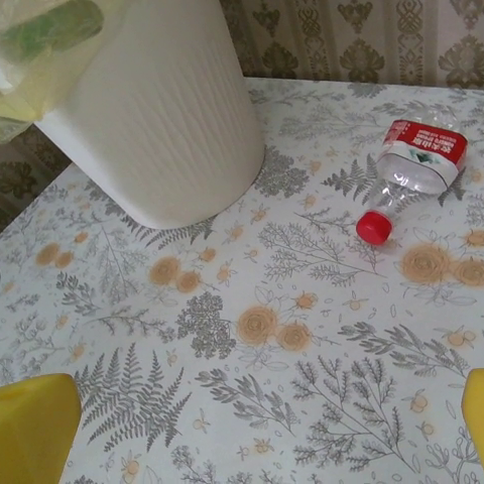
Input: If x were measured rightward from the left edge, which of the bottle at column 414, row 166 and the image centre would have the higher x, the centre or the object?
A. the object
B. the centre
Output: A. the object
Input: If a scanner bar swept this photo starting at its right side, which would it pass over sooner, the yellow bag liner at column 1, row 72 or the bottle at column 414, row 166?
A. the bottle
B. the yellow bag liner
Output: A. the bottle
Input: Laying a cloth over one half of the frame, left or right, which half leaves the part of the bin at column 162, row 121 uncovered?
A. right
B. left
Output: A. right
